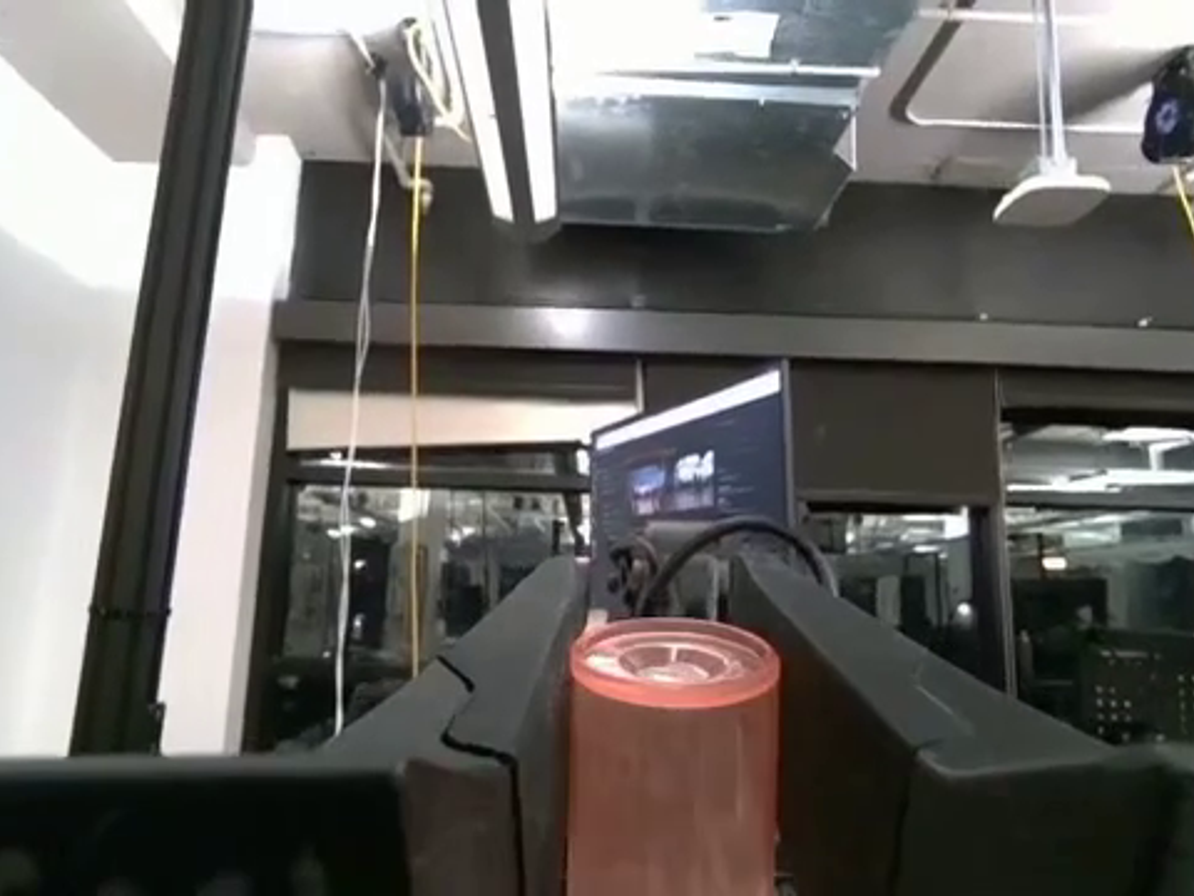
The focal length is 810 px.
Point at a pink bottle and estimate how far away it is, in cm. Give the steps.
Pixel: (677, 675)
Opposite edges: (570, 757), (777, 757)
Size in the image = 777 - 570 = 207 px
True size: about 2.1 cm
Depth = focal length * true size / size in the image = 810 * 2.1 / 207 = 8.2 cm
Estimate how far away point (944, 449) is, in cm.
346.0
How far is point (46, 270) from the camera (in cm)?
290.4
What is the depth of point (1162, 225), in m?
3.544
